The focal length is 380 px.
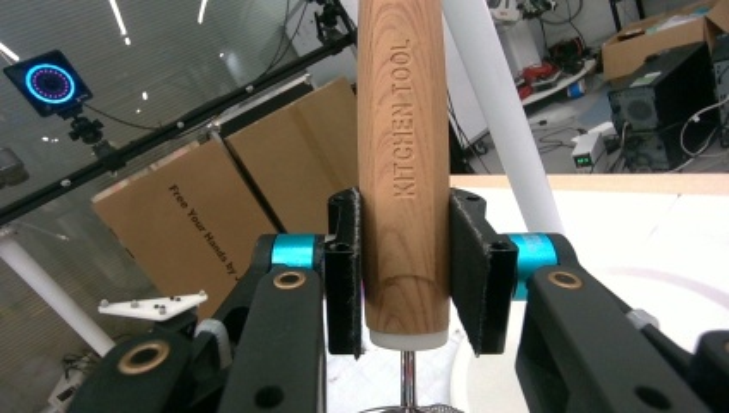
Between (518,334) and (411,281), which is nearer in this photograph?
(411,281)

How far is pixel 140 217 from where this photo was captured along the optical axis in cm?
173.3

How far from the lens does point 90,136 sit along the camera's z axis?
100.6 cm

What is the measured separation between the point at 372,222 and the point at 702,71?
71.96 inches

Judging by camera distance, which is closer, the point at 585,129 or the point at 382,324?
the point at 382,324

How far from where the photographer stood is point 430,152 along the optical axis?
80mm

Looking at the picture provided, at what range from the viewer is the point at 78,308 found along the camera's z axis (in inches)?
76.55

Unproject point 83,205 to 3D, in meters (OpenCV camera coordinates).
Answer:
(-2.008, -0.002, 2.652)

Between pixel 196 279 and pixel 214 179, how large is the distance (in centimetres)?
51.4

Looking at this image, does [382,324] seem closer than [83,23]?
Yes

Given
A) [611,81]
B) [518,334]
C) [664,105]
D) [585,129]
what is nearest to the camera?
[518,334]

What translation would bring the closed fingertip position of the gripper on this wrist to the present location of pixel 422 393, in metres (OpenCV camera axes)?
(0.040, 0.152, 0.203)

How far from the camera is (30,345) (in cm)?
249.9

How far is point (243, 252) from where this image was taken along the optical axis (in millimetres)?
1973

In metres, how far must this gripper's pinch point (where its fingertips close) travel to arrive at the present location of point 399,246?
0.028

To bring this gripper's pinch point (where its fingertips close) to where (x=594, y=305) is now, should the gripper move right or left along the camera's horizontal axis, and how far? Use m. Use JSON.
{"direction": "right", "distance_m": 0.028}

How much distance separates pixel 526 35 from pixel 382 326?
309.9 cm

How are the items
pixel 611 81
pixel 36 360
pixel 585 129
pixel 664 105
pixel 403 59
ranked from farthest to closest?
pixel 36 360
pixel 611 81
pixel 585 129
pixel 664 105
pixel 403 59

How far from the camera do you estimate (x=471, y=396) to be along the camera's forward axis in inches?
10.87

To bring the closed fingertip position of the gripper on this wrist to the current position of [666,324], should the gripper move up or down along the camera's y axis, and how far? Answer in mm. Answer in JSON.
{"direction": "down", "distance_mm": 73}

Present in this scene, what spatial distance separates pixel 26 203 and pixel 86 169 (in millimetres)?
165

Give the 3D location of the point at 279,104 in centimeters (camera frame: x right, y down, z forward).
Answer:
(-47.3, -56.9, 208.6)

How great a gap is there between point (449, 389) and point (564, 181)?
34.4 centimetres

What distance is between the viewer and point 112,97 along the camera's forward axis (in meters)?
2.545

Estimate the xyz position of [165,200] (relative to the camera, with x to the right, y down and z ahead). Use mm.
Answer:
(-944, -26, 1773)

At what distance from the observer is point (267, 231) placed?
2.018 metres

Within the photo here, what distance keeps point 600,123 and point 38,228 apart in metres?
3.619
